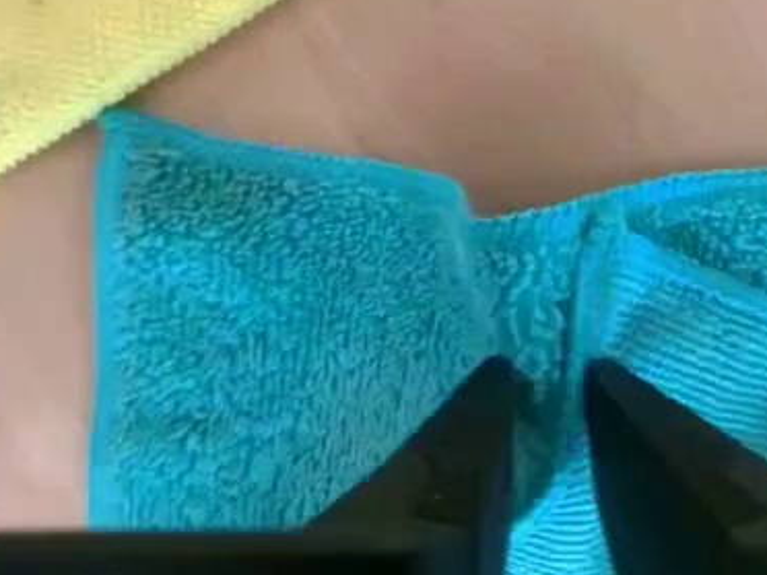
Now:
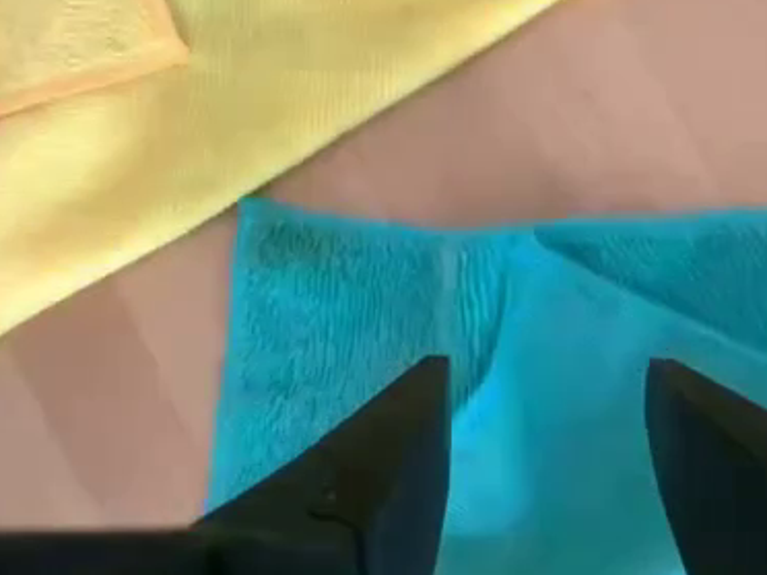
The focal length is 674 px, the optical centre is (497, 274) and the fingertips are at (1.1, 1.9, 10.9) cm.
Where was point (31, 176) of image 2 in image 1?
out of view
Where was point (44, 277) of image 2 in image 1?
out of view
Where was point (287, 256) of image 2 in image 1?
[191, 214]
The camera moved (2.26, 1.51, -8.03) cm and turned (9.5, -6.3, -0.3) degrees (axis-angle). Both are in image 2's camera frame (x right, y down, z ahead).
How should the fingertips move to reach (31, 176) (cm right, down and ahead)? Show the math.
Match in image 1: out of view, so can't triangulate
Depth ≈ 21.3 cm
Right of the camera ≈ -14.9 cm
Down from the camera ≈ -3.1 cm
Offset = (right, down, depth) − fingertips = (-14.9, -3.1, 21.3) − (1.1, 1.9, 10.9) = (-16.0, -5.0, 10.4) cm
Between the fingers? no
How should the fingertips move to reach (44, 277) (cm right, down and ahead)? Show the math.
Match in image 1: out of view, so can't triangulate
Depth ≈ 21.4 cm
Right of the camera ≈ -14.6 cm
Down from the camera ≈ 0.1 cm
Offset = (right, down, depth) − fingertips = (-14.6, 0.1, 21.4) − (1.1, 1.9, 10.9) = (-15.7, -1.8, 10.5) cm
Between the fingers? no
